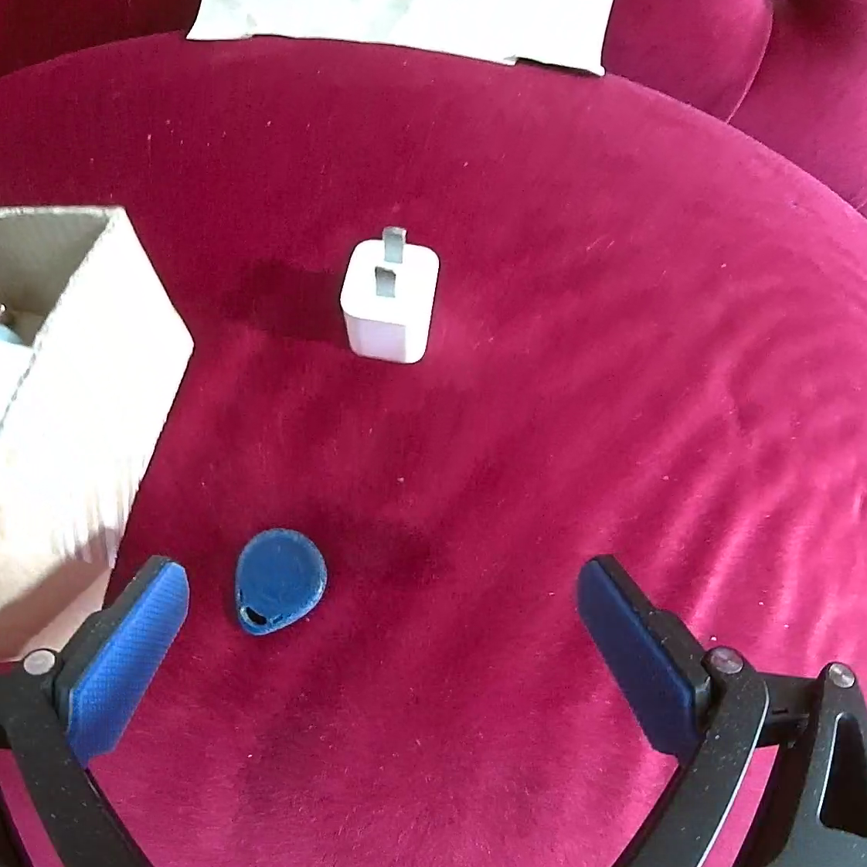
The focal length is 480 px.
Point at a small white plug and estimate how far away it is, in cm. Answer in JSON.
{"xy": [392, 278], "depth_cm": 12.4}
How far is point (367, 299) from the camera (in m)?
0.135
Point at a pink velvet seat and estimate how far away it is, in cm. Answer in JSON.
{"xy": [684, 365], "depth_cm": 16.1}
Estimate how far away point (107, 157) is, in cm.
19.6
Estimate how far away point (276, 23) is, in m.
0.244
